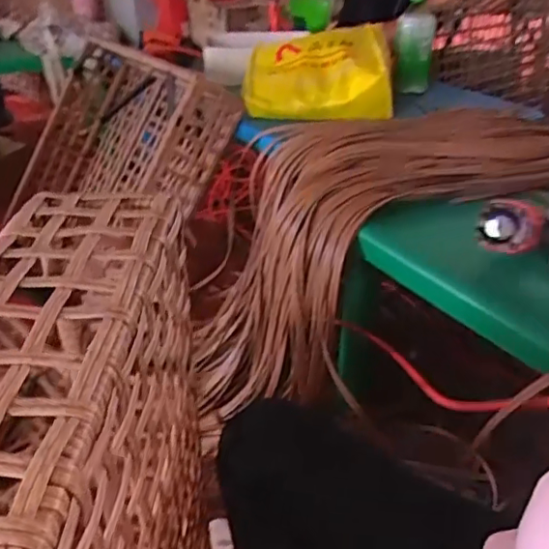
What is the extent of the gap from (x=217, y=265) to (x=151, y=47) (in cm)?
67.0

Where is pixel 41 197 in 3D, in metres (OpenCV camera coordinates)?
(-0.213, -0.070, 0.527)

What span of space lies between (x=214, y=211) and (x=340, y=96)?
33.02 inches

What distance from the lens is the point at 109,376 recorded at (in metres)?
0.332

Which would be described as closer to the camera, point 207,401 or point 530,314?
point 530,314

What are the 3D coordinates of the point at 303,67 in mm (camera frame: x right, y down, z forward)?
(58, -409, 1138)

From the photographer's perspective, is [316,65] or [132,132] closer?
[316,65]

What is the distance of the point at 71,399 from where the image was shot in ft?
1.007

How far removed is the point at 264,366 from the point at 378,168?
1.260ft

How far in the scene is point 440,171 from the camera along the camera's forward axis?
899 mm

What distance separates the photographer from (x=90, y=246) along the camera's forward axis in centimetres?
44.9

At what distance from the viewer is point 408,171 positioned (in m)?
0.896

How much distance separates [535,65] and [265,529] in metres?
1.949

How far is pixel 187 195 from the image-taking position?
1.203m

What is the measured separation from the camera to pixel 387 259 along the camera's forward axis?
2.431ft

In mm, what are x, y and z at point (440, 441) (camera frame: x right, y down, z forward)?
(297, 299, 1034)

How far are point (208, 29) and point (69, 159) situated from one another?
56.0 cm

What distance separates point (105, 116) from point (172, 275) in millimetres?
1303

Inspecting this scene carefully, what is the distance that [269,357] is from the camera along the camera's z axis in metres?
0.980

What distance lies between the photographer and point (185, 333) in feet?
1.872

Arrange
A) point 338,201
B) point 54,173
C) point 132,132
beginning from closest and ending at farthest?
point 338,201 → point 132,132 → point 54,173

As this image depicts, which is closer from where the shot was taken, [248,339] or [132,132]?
[248,339]

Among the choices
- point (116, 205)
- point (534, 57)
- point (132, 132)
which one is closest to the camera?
point (116, 205)
